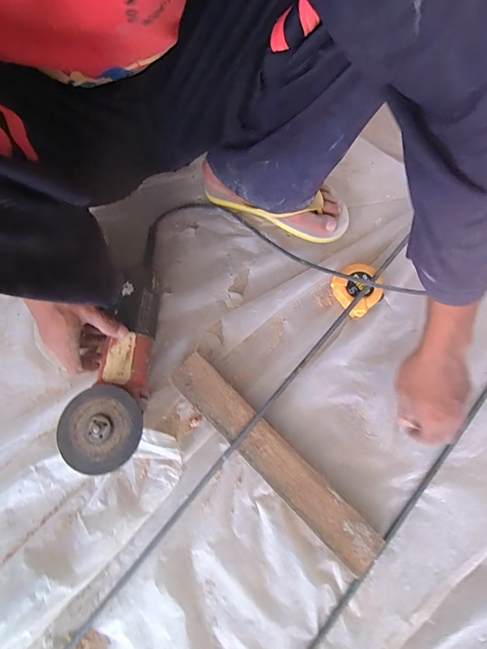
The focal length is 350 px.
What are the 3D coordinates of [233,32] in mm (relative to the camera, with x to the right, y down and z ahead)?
(-8, -232, 279)

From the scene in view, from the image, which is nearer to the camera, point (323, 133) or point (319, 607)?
point (323, 133)

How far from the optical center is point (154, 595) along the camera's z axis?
0.424m

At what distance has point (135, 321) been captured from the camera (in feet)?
1.524

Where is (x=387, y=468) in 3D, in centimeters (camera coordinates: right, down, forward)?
(18.9, 18.9, 46.1)

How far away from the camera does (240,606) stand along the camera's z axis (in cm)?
42.4

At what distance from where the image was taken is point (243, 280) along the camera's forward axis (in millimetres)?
538

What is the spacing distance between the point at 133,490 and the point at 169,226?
0.388 meters

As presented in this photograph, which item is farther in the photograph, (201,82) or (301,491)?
(301,491)

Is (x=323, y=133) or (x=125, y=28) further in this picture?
(x=323, y=133)

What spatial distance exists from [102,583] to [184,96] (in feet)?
1.863

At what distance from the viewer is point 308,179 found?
1.365ft

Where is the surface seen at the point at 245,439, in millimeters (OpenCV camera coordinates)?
(2, 145, 445)

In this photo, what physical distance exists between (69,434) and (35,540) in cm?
17.0

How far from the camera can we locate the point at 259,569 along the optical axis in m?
0.433

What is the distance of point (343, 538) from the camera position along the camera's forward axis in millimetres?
419

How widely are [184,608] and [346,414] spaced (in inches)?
12.19

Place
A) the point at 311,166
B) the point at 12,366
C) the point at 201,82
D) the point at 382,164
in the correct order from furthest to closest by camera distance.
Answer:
the point at 382,164 > the point at 12,366 > the point at 311,166 > the point at 201,82

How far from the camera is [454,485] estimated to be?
457mm

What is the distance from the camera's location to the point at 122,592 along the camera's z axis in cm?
42.6

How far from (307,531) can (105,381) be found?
31.8 cm

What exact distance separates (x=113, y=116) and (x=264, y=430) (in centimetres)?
38.2

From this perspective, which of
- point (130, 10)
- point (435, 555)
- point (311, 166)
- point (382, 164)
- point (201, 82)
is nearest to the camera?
point (130, 10)
